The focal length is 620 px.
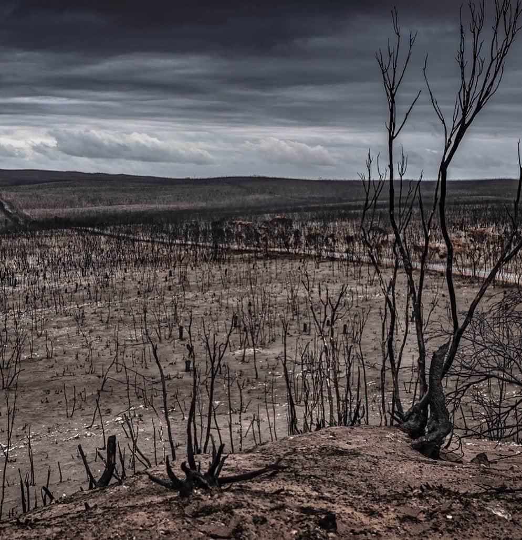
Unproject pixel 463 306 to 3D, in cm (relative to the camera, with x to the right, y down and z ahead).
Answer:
(399, 71, 1216)

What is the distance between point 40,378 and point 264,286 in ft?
22.3

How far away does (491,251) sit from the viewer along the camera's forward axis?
17.7 metres

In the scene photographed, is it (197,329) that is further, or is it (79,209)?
(79,209)

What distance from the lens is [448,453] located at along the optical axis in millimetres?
4836

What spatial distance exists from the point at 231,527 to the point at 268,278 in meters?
12.7

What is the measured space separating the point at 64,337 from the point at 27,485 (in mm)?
6446

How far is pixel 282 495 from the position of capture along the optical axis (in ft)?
9.95

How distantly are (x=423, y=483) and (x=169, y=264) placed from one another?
1467cm

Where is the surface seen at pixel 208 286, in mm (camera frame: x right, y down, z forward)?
(-1245, 396, 14586)

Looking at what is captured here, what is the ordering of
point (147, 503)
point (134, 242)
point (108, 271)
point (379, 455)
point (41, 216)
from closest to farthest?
point (147, 503), point (379, 455), point (108, 271), point (134, 242), point (41, 216)

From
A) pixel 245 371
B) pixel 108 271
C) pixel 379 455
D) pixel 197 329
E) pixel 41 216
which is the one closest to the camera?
pixel 379 455

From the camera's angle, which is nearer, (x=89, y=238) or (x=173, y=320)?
(x=173, y=320)

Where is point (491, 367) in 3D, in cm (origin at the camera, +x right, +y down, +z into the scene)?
(178, 75, 478)

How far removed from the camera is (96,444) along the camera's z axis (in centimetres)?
626

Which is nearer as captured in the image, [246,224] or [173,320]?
[173,320]

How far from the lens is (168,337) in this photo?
33.6 ft

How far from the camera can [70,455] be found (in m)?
5.97

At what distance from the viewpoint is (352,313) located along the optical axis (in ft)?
38.9

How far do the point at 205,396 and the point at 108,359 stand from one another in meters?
2.36

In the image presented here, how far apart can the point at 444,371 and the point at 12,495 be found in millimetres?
3678

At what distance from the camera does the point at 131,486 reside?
3293 millimetres

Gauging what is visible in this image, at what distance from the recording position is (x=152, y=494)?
3.08 metres
